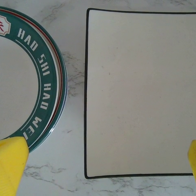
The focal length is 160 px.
[request] The round plate at 1,73 within 40 cm of the fingers' ends?
[reply] yes
[request] How far ahead, along the approach direction, is the white plate at 148,90 from the gripper fingers? In centimetres, please. Digits only.
[reply] 13.2
[request] Which way, and how far, should the hand shift sideways to be centered on the white plate at 148,90? In centimetres, please.
[reply] right: 5.5
